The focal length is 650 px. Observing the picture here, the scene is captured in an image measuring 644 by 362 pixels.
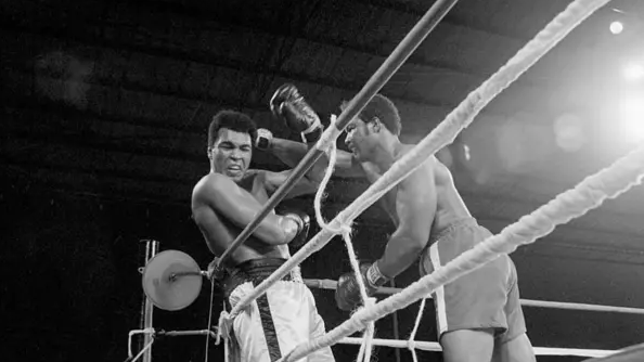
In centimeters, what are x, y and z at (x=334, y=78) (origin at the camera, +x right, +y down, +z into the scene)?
(12, -99, 624)

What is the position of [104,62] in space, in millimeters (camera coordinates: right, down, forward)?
(-1931, -1055, 5793)

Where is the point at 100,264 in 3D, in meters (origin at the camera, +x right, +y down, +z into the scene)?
(-2.49, 0.95, 7.33)

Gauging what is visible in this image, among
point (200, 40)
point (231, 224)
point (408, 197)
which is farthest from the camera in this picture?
point (200, 40)

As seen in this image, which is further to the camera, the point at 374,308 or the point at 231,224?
the point at 231,224

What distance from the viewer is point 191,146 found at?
7075 mm

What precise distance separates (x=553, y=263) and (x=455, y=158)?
335cm

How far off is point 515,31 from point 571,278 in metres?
5.41

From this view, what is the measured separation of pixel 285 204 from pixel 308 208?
88cm

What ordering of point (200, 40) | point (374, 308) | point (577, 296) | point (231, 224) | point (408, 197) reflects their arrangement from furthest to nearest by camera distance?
point (577, 296) > point (200, 40) > point (231, 224) > point (408, 197) > point (374, 308)

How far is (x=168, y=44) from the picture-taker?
567cm

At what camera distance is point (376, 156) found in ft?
6.22

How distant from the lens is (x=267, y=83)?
6.16 metres

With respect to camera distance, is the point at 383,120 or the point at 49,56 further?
the point at 49,56

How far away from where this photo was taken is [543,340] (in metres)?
9.30

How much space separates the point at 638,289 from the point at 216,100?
25.0ft

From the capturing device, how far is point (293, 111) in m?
2.16

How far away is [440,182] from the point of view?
1790 millimetres

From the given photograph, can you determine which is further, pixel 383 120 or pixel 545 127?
pixel 545 127

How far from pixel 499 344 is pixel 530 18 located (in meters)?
4.44

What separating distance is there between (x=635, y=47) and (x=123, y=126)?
5.00 m

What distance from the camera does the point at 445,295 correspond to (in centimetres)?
162

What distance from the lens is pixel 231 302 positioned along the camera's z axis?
76.1 inches
